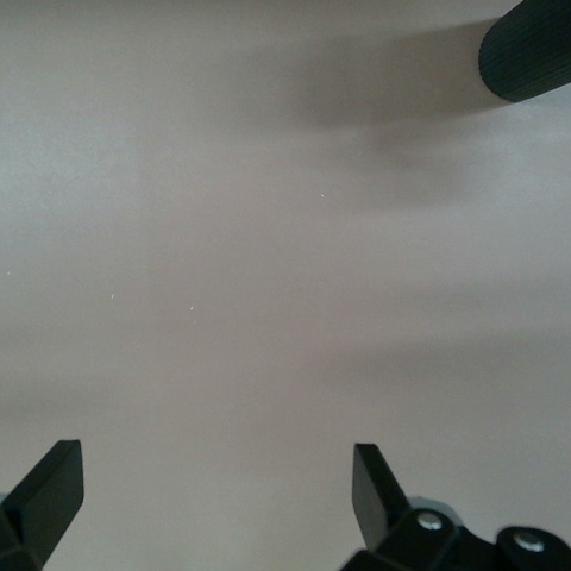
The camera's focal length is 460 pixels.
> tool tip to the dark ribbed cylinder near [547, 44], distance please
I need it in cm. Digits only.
43.6
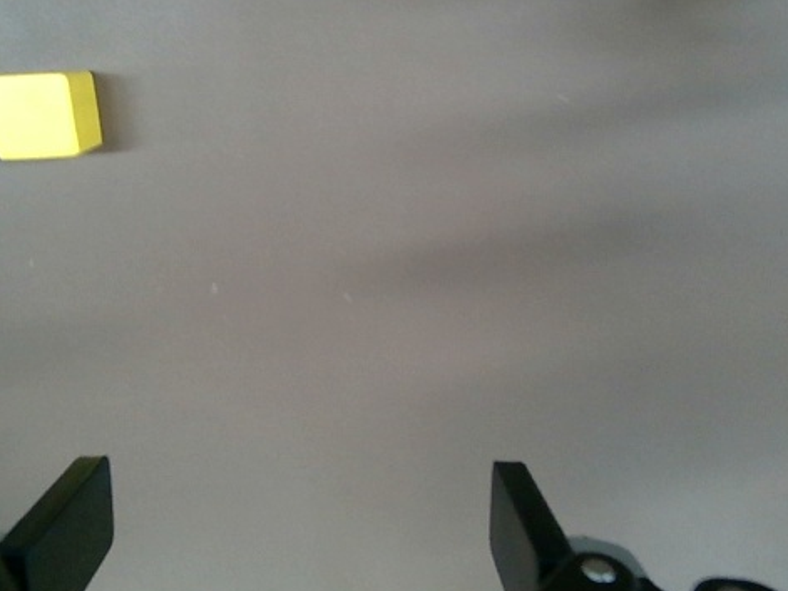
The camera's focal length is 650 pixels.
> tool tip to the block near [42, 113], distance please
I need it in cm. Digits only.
31.1
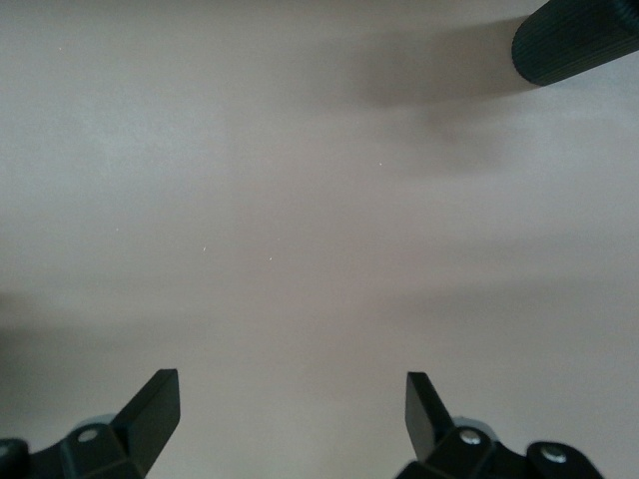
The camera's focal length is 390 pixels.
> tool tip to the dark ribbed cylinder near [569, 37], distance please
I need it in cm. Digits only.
43.7
